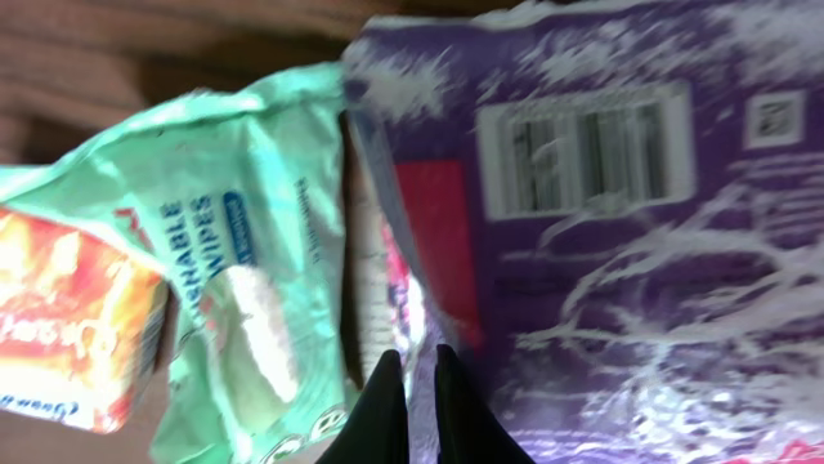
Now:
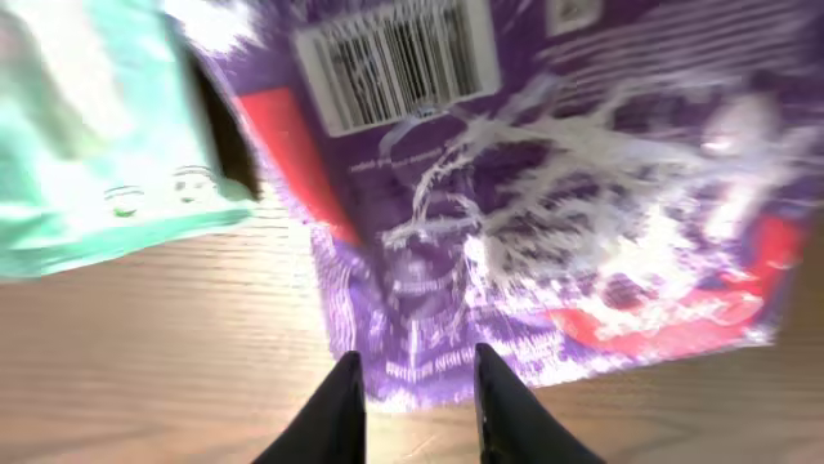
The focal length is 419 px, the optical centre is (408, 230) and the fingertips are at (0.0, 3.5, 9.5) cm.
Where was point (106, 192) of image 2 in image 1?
[272, 443]
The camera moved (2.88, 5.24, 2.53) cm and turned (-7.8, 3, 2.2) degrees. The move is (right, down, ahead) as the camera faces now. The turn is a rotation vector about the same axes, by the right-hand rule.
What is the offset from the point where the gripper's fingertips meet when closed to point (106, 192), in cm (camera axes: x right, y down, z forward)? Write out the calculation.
Same point in image 1: (272, 443)
Lens distortion: small
Corrected for the turn = (272, 443) rotated by (7.8, -3, -2.2) degrees = (263, 384)
Parallax in y = 384 - 192 = 192 px
Pixels from centre = 384 - 230 = 154 px
Depth = (focal length * move down - pixels from centre * move ahead) / parallax = (419 * 5.24 - 154 * 2.53) / 192 = (2195.56 - 389.62) / 192 = 1805.94 / 192 = 9.4 cm
Right of the camera = (x - centre x) * depth / focal length = (106 - 408) * 9.4 / 419 = -6.8 cm
Down from the camera = (y - centre y) * depth / focal length = (192 - 230) * 9.4 / 419 = -0.9 cm
Offset = (right, down, depth) - fingertips = (-6.8, -0.9, 9.4) - (0.0, 3.5, 9.5) = (-6.8, -4.4, -0.1) cm
Is that point where the fingertips would close? no
